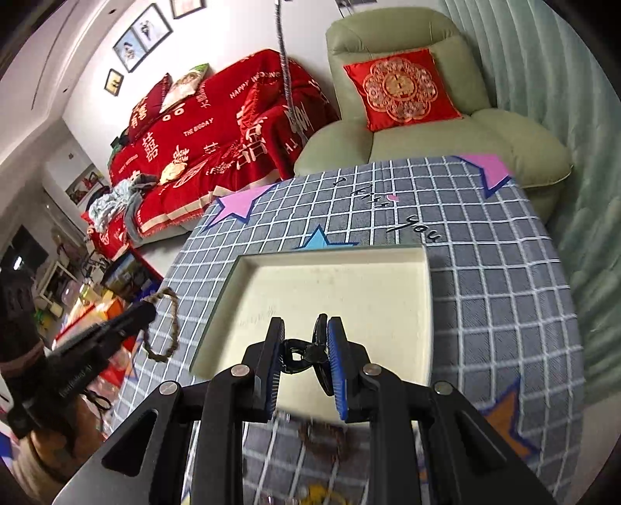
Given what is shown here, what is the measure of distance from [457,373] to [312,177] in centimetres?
48.9

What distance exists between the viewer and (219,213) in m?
0.605

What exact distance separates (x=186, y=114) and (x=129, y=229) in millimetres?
1014

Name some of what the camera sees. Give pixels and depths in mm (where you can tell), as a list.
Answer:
- tray (388, 291): 288 mm
- brown bead bracelet (324, 434)
- small black ring-shaped clip (304, 354)

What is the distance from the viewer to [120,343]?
0.135 m

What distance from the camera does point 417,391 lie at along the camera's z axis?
0.064 m

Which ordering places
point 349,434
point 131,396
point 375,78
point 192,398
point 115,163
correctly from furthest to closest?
point 115,163
point 375,78
point 131,396
point 349,434
point 192,398

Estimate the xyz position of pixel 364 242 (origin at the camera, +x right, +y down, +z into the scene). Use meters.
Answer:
(0.091, -0.035, 0.354)

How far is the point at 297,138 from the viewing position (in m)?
0.895

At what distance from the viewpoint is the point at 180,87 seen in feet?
4.059

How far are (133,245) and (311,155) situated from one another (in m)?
1.833

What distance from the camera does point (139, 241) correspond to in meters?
1.650

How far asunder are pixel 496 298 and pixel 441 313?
0.262 feet

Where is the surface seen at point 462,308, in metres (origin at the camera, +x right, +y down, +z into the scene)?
(0.187, 0.050, 0.235)

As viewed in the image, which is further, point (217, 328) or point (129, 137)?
point (129, 137)

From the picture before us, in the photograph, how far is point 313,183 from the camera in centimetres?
51.5

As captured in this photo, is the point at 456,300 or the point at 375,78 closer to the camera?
the point at 456,300

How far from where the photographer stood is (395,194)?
1.290ft
